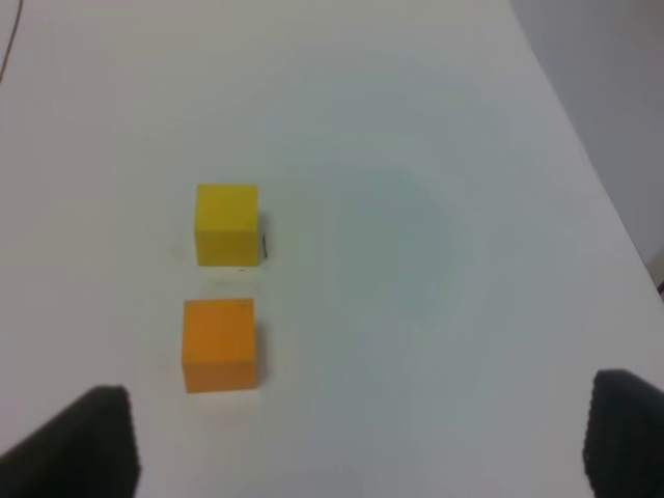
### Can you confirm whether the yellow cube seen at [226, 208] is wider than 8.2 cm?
nope

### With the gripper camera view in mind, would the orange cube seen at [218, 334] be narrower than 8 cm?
yep

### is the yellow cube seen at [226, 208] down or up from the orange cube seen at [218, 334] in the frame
up

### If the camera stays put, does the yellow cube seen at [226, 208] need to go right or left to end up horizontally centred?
right

